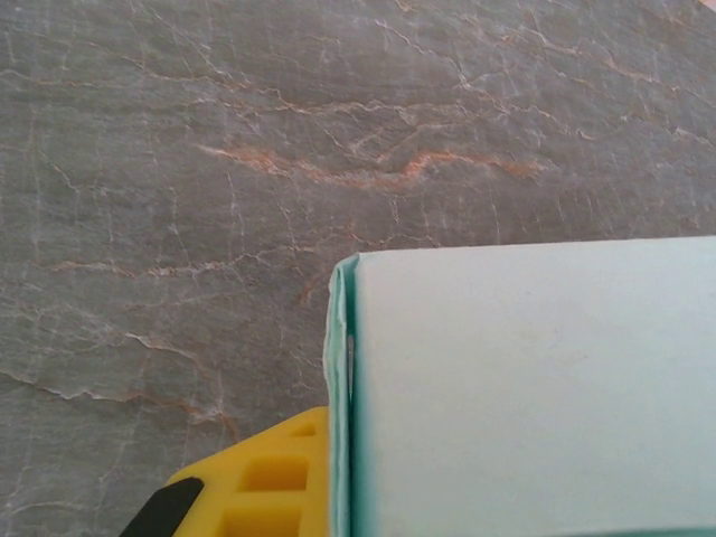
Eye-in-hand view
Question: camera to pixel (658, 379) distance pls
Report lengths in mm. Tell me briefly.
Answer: Depth: 53mm.

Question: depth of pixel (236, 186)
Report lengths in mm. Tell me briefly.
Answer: 179mm.

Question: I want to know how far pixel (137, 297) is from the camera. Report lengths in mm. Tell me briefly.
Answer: Maybe 155mm.

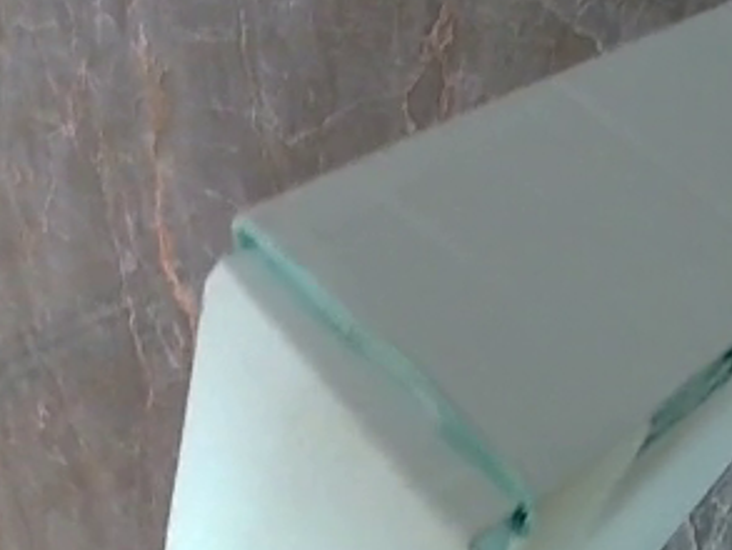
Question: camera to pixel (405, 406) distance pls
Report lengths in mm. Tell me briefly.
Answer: Depth: 88mm.

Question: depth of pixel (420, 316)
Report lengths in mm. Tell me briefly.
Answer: 91mm.

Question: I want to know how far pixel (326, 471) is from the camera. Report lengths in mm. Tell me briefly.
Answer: Maybe 93mm.

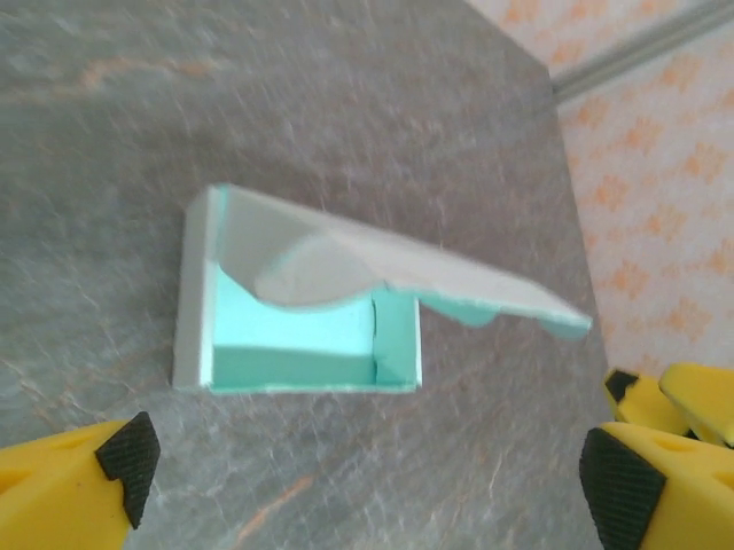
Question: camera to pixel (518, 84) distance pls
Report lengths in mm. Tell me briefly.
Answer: Depth: 638mm.

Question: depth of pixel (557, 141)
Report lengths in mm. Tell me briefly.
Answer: 694mm.

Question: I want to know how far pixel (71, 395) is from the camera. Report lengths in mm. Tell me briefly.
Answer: Maybe 204mm.

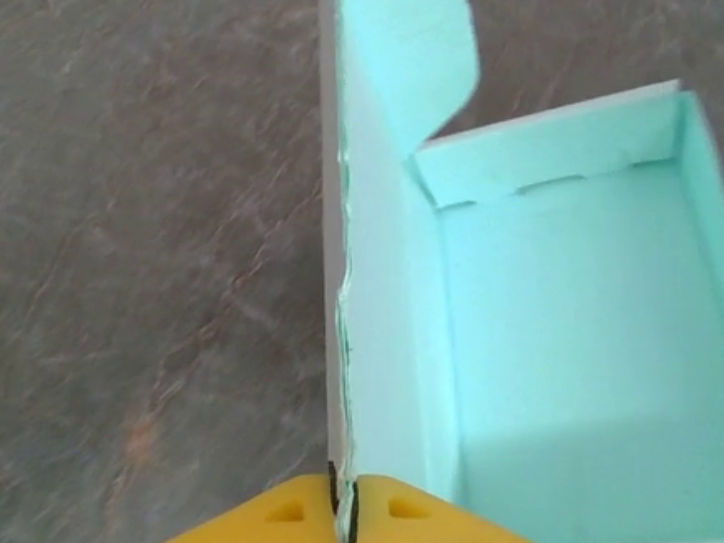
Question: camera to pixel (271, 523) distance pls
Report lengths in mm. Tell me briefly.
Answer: Depth: 76mm.

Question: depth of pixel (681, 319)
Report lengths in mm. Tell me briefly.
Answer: 250mm.

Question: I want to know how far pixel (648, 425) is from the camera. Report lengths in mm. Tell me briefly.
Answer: Maybe 236mm.

